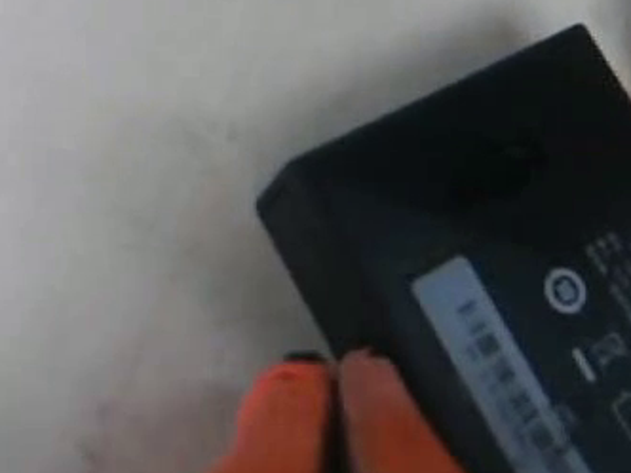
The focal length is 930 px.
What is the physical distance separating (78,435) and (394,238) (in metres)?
0.051

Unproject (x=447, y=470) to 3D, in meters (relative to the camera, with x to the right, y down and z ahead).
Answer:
(0.012, 0.022, 0.089)

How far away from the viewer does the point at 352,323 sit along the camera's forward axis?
4.98 inches

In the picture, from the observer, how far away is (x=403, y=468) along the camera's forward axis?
0.089 metres

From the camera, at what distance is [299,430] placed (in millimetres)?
95

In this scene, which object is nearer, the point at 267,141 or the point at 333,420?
the point at 333,420

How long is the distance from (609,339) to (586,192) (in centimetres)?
2.0

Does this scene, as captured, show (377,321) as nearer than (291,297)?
Yes

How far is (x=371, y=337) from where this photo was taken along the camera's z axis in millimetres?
123

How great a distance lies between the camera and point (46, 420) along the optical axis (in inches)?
5.06

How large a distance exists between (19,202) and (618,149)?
0.085 metres

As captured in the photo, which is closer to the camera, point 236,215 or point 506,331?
point 506,331

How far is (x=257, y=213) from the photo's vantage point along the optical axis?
0.458 ft

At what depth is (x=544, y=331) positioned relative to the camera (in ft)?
0.400

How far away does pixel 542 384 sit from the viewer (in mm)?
120

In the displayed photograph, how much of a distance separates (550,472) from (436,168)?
0.041 meters

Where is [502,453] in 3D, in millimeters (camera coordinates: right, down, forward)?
(23, 26, 117)

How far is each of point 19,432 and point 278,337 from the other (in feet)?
0.122

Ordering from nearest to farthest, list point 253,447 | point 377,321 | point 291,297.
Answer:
point 253,447, point 377,321, point 291,297

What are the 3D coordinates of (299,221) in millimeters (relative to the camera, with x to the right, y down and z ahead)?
(-2, -2, 126)

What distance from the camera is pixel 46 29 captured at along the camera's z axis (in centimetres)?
14.0

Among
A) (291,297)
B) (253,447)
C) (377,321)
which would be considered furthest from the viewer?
(291,297)

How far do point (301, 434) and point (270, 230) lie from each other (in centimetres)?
4.8
